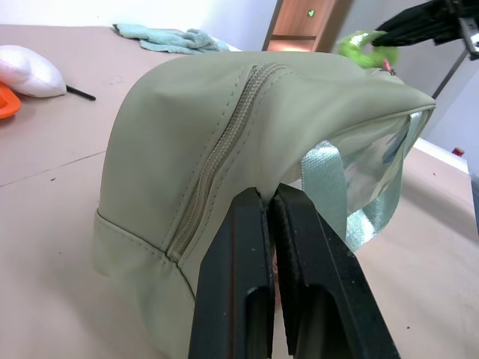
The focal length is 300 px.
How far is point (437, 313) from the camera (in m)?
0.258
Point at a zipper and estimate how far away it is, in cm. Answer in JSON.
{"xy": [260, 74], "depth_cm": 11.2}
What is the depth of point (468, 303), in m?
0.281
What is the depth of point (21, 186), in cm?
24.2
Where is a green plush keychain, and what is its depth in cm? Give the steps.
Location: (352, 45)
Edge pixels: (338, 51), (396, 48)
Span in pixels = √((396 − 338)² + (51 − 48)²) = 58 px
Physical span ≈ 6.3 cm
Depth = focal length × physical span ÷ span in pixels = 300 × 6.3 ÷ 58 = 32.6 cm
